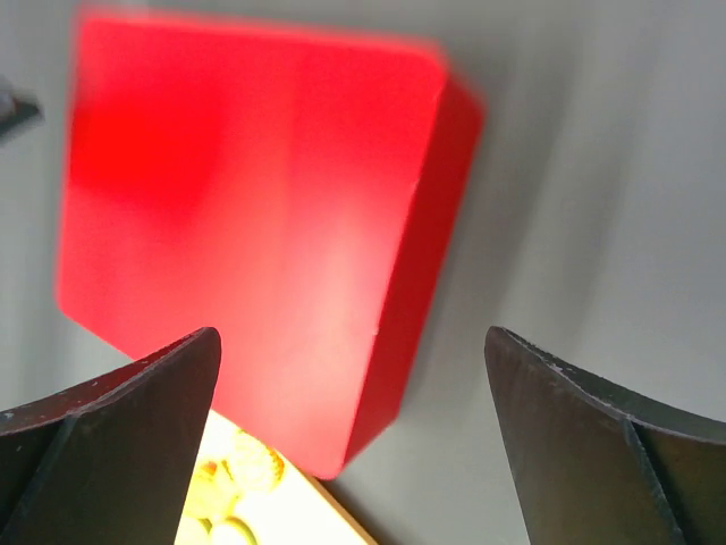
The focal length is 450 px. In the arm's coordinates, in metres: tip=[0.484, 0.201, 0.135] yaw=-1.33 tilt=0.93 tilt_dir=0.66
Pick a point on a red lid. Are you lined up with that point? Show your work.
Red lid: at (266, 176)
Where the gripper would land if lowered vertically: (447, 305)
Gap right in the picture ≈ -0.069 m
Gap up in the picture ≈ 0.063 m
Picture right, in the arm's axes = (cos(yaw), sin(yaw)) = (cos(-1.33), sin(-1.33)) = (0.238, -0.971)
Picture up, in the arm's axes = (-sin(yaw), cos(yaw)) = (0.971, 0.238)
Move = gap right × picture right + gap up × picture up = -0.069 × (0.238, -0.971) + 0.063 × (0.971, 0.238) = (0.045, 0.082) m
New position = tip + move = (0.484, 0.201) + (0.045, 0.082) = (0.529, 0.283) m
Distance to move = √(0.045² + 0.082²) = 0.094 m
Lined up (within 0.02 m)? 0.094 ≥ 0.02, so no
